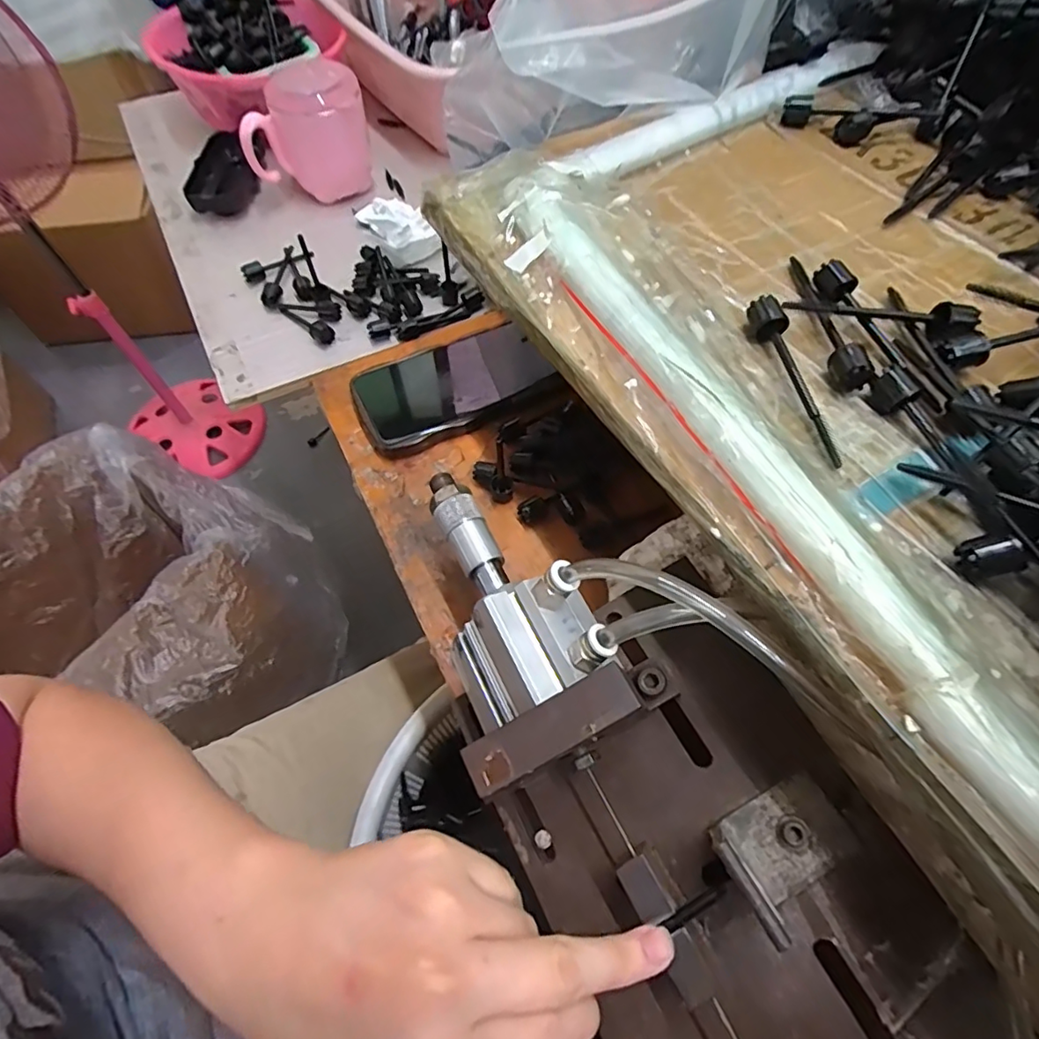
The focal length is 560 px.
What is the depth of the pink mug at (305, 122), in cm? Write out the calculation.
Edges: (321, 56), (321, 203)
Actual size: about 13.6 cm
Size in pixels = 203 - 56 = 147 px
Depth = focal length * actual size / size in pixels = 560 * 13.6 / 147 = 51.8 cm
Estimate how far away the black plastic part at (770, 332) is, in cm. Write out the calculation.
Edges: (754, 299), (839, 468)
Actual size: about 8.1 cm
Size in pixels = sqrt((839 - 754)^2 + (468 - 299)^2) = 189 px
Depth = focal length * actual size / size in pixels = 560 * 8.1 / 189 = 24.0 cm
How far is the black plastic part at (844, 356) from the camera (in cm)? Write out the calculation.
Edges: (792, 256), (859, 390)
Actual size: about 7.0 cm
Size in pixels = sqrt((859 - 792)^2 + (390 - 256)^2) = 150 px
Depth = focal length * actual size / size in pixels = 560 * 7.0 / 150 = 26.1 cm
